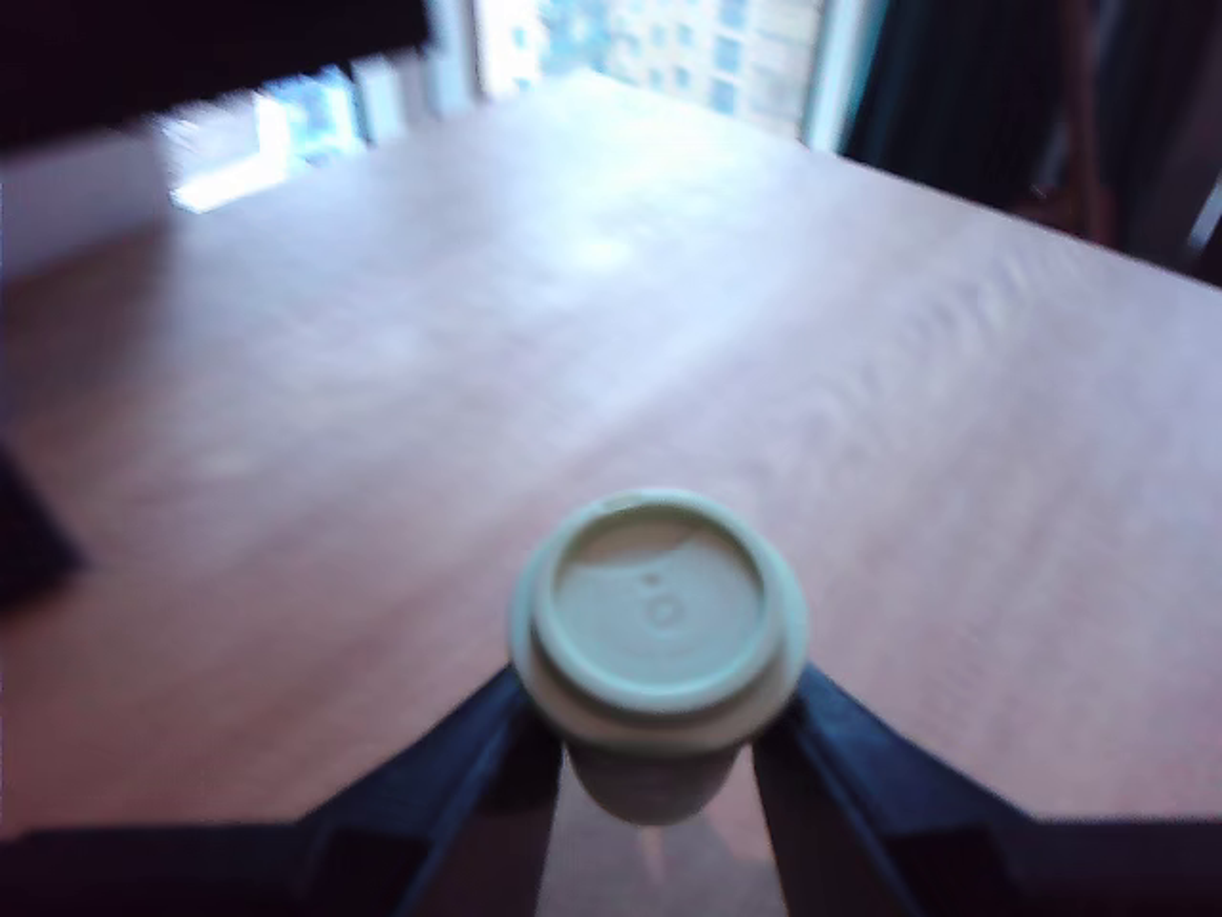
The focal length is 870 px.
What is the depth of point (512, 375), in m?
0.356
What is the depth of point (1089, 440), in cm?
33.9
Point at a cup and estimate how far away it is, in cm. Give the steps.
Position in the image: (659, 616)
Edges: (567, 745), (744, 522)
Span in the image = √((744 − 567)² + (745 − 522)²) = 285 px
Physical span ≈ 3.3 cm
Depth = focal length × physical span / span in the image = 870 × 3.3 / 285 = 10.1 cm
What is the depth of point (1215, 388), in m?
0.367
